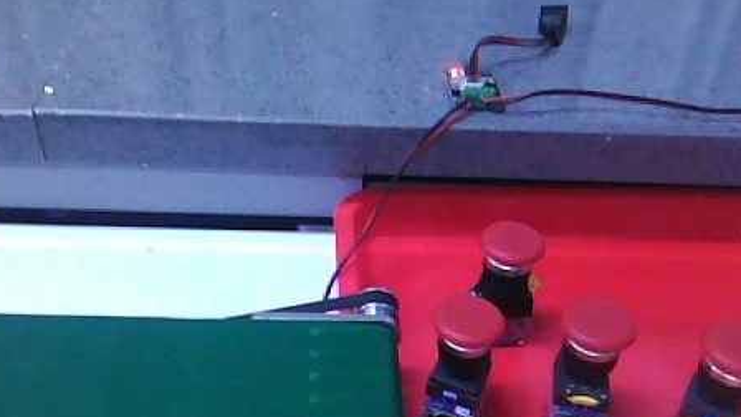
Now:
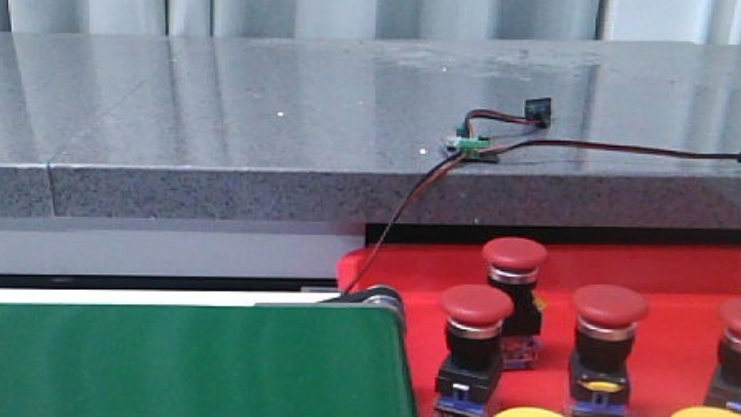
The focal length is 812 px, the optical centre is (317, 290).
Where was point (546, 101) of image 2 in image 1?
[562, 10]
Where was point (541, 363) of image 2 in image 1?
[530, 338]
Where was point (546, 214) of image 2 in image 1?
[549, 168]
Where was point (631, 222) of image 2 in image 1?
[634, 177]
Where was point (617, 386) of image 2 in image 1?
[598, 401]
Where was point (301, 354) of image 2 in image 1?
[299, 387]
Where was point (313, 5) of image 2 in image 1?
out of view
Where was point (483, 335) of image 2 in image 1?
[473, 354]
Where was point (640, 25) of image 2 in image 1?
out of view
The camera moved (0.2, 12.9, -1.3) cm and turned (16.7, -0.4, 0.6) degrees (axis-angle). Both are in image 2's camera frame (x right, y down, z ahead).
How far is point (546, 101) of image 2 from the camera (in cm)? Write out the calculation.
Match in image 1: (562, 10)
Lens distortion: small
Without the rotation = (562, 10) rotated by (-16.7, 0.4, -0.6) degrees = (553, 254)
Disparity in y = 254 − 101 = 153 px
Pixels from centre = 254 − 290 = -36 px
Depth = (focal length × move down − pixels from centre × move ahead) / disparity = (812 × 12.9 − (-36) × (-1.3)) / 153 = (10474.8 − 46.8) / 153 = 10428 / 153 = 68.2 cm
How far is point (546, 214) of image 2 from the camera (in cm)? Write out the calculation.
Match in image 1: (549, 168)
Lens distortion: small
Without the rotation = (549, 168) rotated by (-16.7, 0.4, -0.6) degrees = (555, 404)
Disparity in y = 404 − 214 = 190 px
Pixels from centre = 404 − 290 = 114 px
Depth = (focal length × move down − pixels from centre × move ahead) / disparity = (812 × 12.9 − 114 × (-1.3)) / 190 = (10474.8 − (-148.2)) / 190 = 10623 / 190 = 55.9 cm
